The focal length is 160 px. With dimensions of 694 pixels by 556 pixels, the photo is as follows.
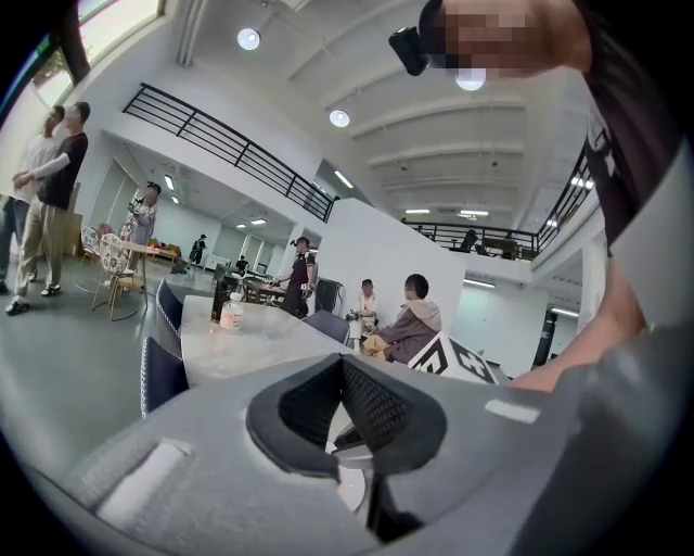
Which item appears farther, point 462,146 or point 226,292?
point 462,146

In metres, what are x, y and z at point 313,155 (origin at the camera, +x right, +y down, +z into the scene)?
(-0.949, -3.774, 4.407)

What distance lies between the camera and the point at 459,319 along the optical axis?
4.555m

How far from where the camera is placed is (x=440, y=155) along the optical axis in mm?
4464

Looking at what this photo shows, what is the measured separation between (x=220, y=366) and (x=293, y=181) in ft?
16.135

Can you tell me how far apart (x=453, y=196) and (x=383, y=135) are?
4.021 meters

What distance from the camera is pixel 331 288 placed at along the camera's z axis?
3.543 meters

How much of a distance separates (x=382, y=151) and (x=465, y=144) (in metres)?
2.963

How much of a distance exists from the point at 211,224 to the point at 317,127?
18.979ft

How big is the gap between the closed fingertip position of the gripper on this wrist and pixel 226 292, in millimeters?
654

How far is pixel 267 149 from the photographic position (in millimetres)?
3397

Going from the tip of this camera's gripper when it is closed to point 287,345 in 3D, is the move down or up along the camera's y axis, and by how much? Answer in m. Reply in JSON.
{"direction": "down", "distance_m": 0.236}

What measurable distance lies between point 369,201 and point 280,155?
4.201 m

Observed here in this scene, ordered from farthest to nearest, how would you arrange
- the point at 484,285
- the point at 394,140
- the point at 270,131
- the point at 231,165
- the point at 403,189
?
the point at 403,189 > the point at 394,140 > the point at 484,285 > the point at 270,131 > the point at 231,165

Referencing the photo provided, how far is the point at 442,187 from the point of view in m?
5.810

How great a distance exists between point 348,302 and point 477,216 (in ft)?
23.074

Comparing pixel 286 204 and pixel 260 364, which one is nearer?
pixel 260 364

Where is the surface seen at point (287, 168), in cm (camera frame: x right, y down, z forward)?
(-153.5, -293.2, 386.9)

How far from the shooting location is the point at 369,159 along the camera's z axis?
5.851 metres

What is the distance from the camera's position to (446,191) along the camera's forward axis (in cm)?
598.2

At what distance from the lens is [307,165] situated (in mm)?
4369

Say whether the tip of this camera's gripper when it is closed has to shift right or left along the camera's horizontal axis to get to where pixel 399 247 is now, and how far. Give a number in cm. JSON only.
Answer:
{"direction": "right", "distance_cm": 119.4}

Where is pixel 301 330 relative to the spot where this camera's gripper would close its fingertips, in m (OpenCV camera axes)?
(-0.243, 0.249, 0.759)

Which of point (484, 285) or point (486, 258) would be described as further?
point (484, 285)

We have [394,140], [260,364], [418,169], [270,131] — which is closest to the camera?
[260,364]

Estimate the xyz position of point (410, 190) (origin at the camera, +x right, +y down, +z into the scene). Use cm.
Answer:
(306.8, -398.4, 679.4)

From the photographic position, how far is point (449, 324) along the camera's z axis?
2.583 metres
